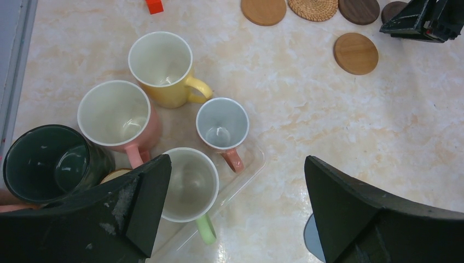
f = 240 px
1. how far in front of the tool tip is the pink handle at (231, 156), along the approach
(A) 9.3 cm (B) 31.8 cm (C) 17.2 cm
(A)
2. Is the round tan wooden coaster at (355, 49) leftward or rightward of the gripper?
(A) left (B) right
(B)
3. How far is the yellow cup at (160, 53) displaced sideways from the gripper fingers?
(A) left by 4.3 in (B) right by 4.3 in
(A)
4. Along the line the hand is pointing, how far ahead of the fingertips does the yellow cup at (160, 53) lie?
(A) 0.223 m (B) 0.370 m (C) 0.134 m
(A)
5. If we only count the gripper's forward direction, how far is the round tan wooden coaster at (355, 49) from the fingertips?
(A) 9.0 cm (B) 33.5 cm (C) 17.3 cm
(B)
